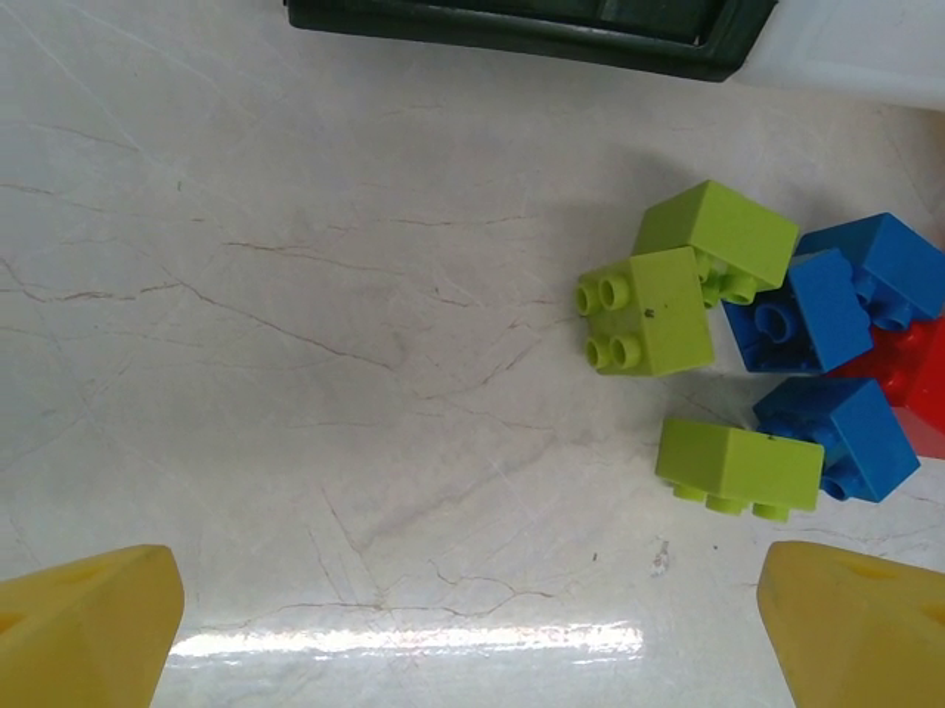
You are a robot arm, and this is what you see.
Q1. Which way, left or right, would the blue lego located at (897, 266) travel in the picture if someone kicked it straight away from the lime green lego located at (743, 242)?
A1. right

Q2. If the robot visits the lime green plastic brick located at (641, 303) first and then the blue lego located at (897, 266), which way does it travel between them, right or left?
A2. right

Q3. If a spotlight crossed the photo starting at the left edge, would it light the lime green plastic brick located at (641, 303) after or before lighting the centre?
A3. after

